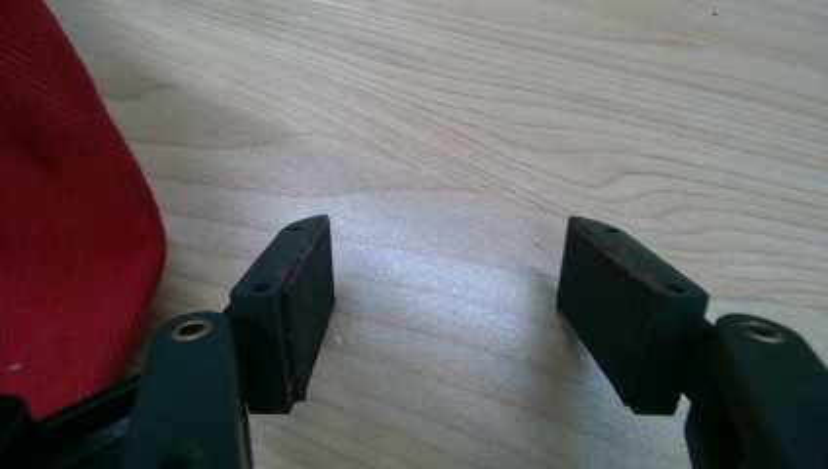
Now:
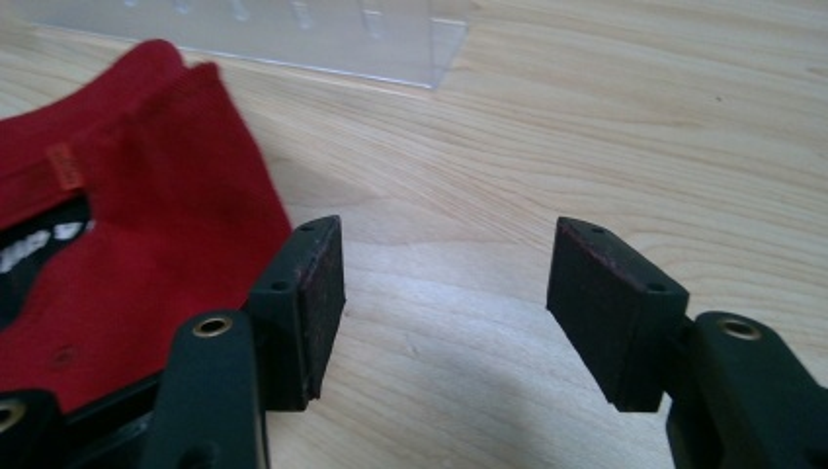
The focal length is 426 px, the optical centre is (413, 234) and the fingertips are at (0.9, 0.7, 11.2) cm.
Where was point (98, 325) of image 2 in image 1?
out of view
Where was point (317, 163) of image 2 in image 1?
[213, 89]
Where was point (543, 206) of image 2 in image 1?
[512, 143]
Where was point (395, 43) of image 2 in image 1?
out of view
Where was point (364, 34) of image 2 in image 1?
out of view
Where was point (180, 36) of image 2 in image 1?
out of view
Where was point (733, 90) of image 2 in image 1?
[730, 4]
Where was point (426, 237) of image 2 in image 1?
[361, 185]
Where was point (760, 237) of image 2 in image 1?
[772, 178]
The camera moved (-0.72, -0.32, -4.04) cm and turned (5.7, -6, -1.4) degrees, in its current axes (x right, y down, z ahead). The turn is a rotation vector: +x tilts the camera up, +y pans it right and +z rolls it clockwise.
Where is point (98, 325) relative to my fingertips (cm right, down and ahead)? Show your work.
Match in image 1: out of view, so can't triangulate
Depth by eye ≈ 14.3 cm
Right of the camera = (x - centre x) * depth / focal length = (98 - 413) * 14.3 / 426 = -10.6 cm
Down from the camera = (y - centre y) * depth / focal length = (325 - 234) * 14.3 / 426 = 3.1 cm
Offset = (right, down, depth) - fingertips = (-10.6, 3.1, 14.3) - (0.9, 0.7, 11.2) = (-11.5, 2.4, 3.1) cm
Between the fingers? no
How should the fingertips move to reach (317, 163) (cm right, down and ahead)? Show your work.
Match in image 1: (213, 89)
Lens distortion: small
Without the rotation = (213, 89) rotated by (-5.7, 6, 1.4) degrees = (273, 136)
Disparity in x = 273 - 317 = -44 px
Pixels from centre = 273 - 413 = -140 px
Depth = (focal length * move right - pixels from centre * move ahead) / disparity = (426 * (-0.72) - (-140) * (-4.04)) / (-44) = (-306.72 - 565.6) / (-44) = -872.32 / (-44) = 19.8 cm
Right of the camera = (x - centre x) * depth / focal length = (317 - 413) * 19.8 / 426 = -4.5 cm
Down from the camera = (y - centre y) * depth / focal length = (163 - 234) * 19.8 / 426 = -3.3 cm
Offset = (right, down, depth) - fingertips = (-4.5, -3.3, 19.8) - (0.9, 0.7, 11.2) = (-5.4, -4.0, 8.6) cm
Between the fingers? no
